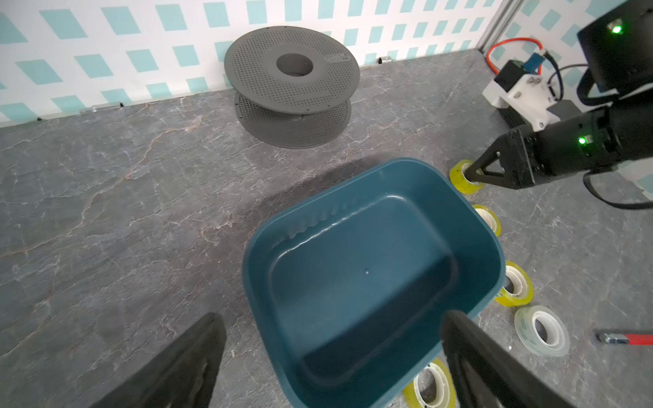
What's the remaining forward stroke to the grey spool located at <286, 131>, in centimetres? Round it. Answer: Roughly 31 cm.
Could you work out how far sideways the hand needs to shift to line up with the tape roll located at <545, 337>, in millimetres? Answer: Right: 249 mm.
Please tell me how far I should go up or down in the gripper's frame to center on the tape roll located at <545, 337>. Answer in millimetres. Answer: Down: 166 mm.
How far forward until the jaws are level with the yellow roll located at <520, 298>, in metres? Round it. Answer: Roughly 0.13 m.
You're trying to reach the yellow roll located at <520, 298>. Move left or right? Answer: Right.
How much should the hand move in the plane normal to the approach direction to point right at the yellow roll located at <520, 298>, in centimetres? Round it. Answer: Right: 22 cm, down: 13 cm.
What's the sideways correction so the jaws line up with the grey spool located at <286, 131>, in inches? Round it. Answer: Left: 3 in.
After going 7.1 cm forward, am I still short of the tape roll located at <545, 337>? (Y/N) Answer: Y.
